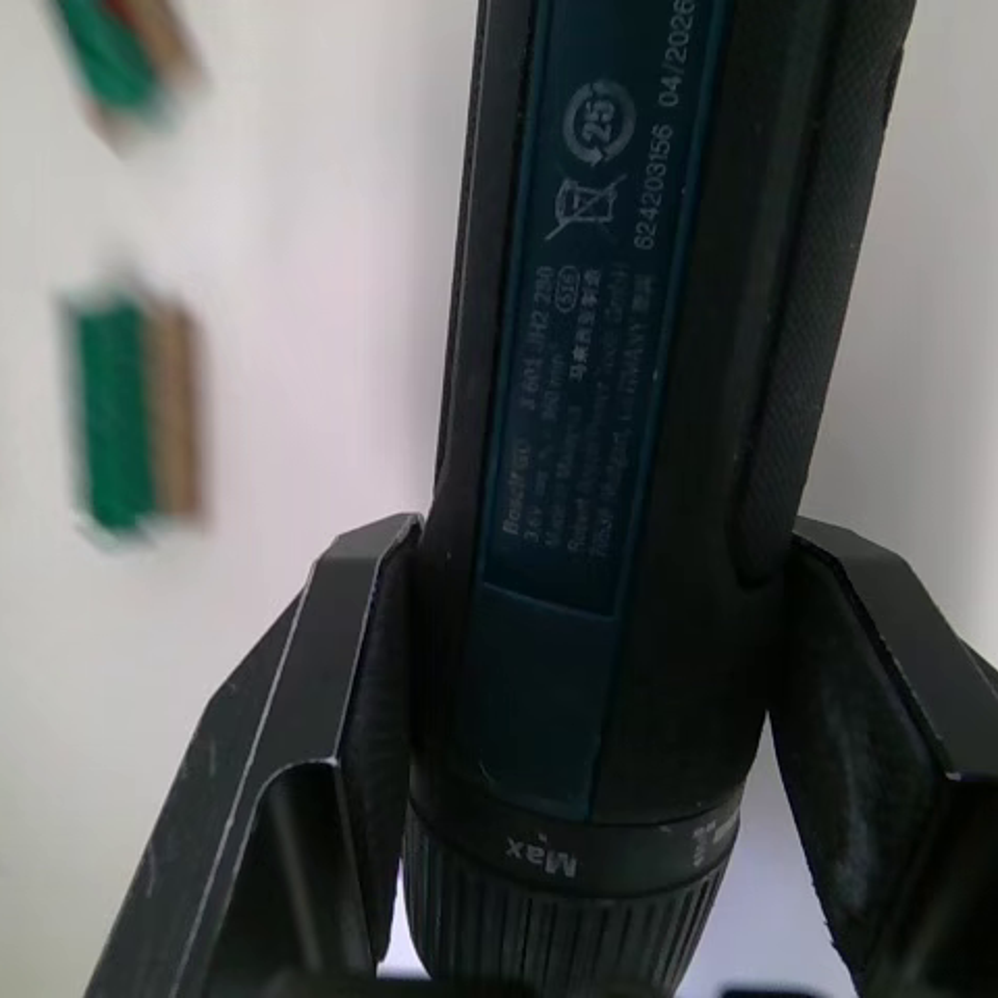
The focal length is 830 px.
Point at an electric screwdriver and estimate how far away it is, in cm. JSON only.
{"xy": [668, 171], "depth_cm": 6.1}
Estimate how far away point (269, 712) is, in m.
0.06
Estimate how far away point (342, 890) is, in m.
0.07
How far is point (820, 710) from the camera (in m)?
0.07
